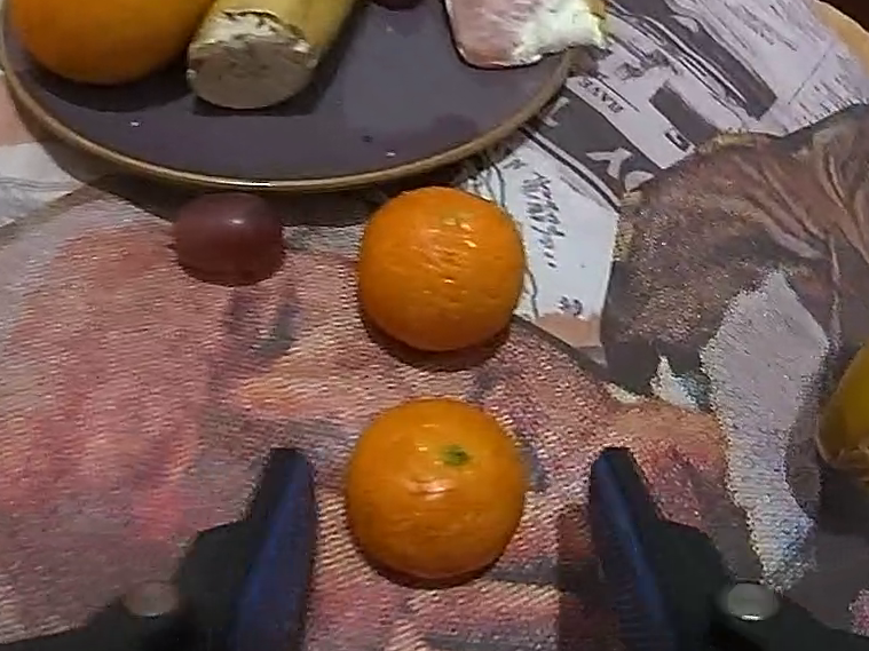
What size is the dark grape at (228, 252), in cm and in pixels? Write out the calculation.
True size ≈ 2.2 cm
Opposite edges: (228, 193), (228, 286)
Apparent size = 286 - 193 = 93 px
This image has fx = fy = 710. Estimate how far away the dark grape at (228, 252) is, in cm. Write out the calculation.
Distance = focal length * true size / apparent size = 710 * 2.2 / 93 = 16.8 cm
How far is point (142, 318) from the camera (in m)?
0.149
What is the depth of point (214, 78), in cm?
18.0
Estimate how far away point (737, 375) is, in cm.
17.0
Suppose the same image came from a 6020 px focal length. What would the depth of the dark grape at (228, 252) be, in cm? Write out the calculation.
Distance = focal length * true size / apparent size = 6020 * 2.2 / 93 = 142.4 cm
